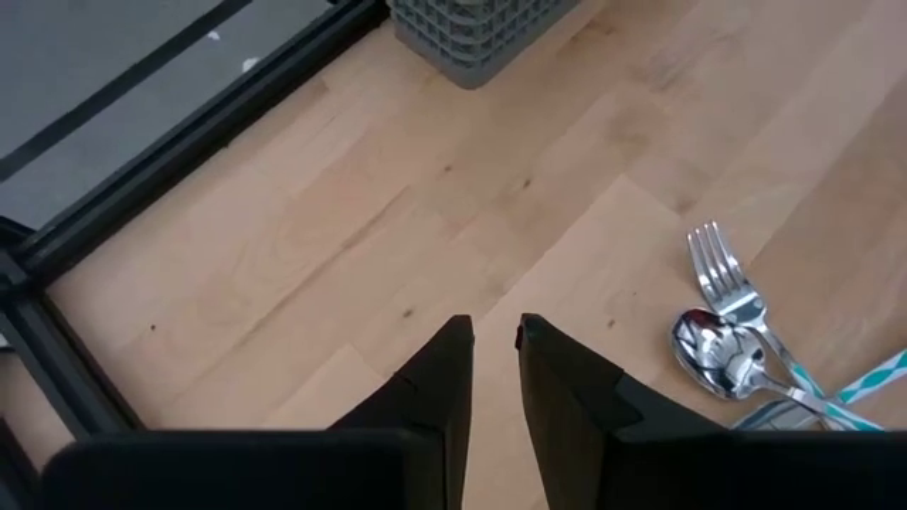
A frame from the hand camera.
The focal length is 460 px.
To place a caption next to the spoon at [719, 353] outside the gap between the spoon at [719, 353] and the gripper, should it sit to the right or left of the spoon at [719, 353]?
Right
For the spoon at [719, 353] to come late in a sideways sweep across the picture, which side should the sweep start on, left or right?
Left
